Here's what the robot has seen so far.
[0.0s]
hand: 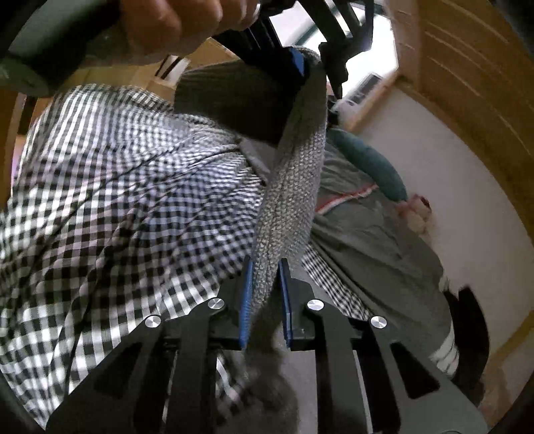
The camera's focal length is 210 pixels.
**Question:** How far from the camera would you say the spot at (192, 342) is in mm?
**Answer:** Approximately 57 millimetres.

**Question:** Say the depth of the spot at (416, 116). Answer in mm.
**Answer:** Somewhere near 893 millimetres.

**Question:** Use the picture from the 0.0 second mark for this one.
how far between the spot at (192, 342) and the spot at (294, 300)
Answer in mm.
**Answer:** 48 millimetres or so.

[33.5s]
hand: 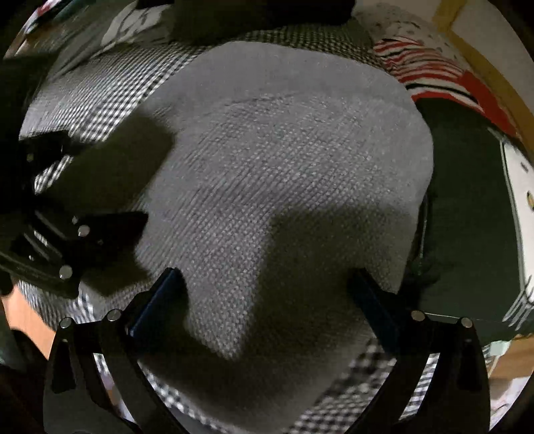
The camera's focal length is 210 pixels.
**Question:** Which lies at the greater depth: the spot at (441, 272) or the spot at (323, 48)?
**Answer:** The farther one is the spot at (323, 48).

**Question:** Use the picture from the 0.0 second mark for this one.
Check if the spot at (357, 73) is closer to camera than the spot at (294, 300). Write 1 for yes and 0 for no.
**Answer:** 0

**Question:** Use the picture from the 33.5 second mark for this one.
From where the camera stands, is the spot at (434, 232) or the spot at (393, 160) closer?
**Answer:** Looks like the spot at (393, 160).

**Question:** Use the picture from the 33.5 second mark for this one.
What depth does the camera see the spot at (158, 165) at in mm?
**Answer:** Around 142 millimetres.

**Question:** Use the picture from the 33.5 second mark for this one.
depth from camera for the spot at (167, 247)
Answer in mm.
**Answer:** About 118 millimetres from the camera.

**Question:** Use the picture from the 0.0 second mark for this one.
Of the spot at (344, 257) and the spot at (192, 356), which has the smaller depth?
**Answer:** I'd say the spot at (192, 356).

